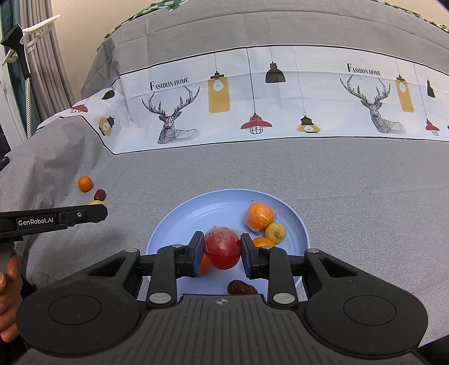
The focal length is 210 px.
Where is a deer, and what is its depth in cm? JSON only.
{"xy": [170, 134], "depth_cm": 57.9}
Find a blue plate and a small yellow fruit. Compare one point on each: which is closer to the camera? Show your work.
Blue plate: pixel (222, 208), depth ~ 31.9 cm
Small yellow fruit: pixel (275, 232), depth ~ 24.8 cm
Compare the depths: 24.8 < 31.9
Closer: small yellow fruit
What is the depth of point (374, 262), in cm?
20.1
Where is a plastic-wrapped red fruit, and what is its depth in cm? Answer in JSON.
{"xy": [222, 241], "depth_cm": 12.8}
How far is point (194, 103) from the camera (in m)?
0.584
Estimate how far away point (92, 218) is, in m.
0.191
